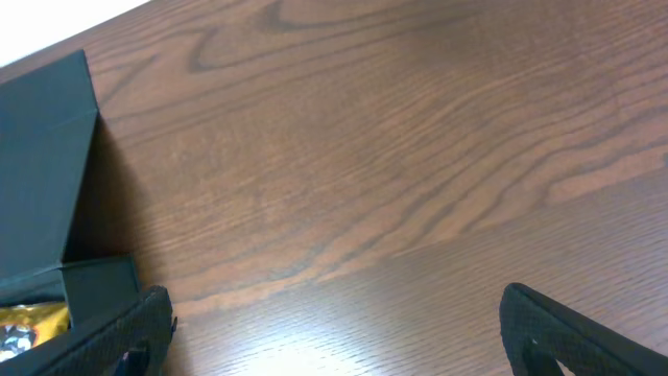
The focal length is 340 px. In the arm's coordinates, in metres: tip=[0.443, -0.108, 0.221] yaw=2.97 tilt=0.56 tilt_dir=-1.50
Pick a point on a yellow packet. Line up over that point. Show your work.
Yellow packet: pixel (31, 323)
Where the gripper would land: (367, 250)
Error right in the image ≈ -0.330 m
Error up in the image ≈ -0.076 m
Image right, in the arm's axes = (cos(yaw), sin(yaw)) = (cos(2.97), sin(2.97)) = (-0.985, 0.171)
Image up, in the arm's axes = (-sin(yaw), cos(yaw)) = (-0.171, -0.985)
Move = error right × image right + error up × image up = -0.330 × (-0.985, 0.171) + (-0.076) × (-0.171, -0.985) = (0.338, 0.018) m
Target = tip + move = (0.443, -0.108) + (0.338, 0.018) = (0.781, -0.090) m
Distance to move = √(0.338² + 0.018²) = 0.338 m
Lined up to begin with (within 0.02 m)? 0.338 ≥ 0.02, so no
